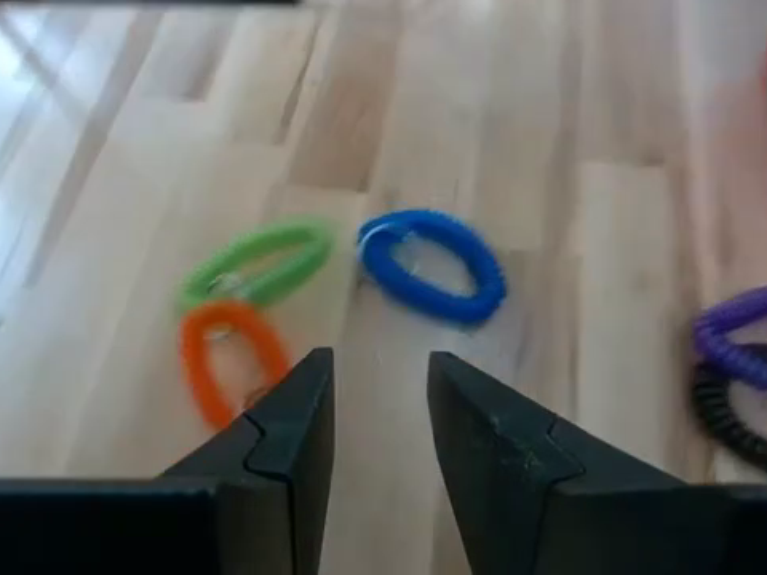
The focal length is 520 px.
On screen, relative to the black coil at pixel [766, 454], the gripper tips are higher.
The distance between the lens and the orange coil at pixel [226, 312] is 19.6 cm.
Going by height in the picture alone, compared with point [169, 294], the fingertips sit lower.
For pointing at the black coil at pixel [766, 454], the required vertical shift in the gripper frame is down.
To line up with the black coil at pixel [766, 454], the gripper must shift right.
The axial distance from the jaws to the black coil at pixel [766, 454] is 3.9 cm.
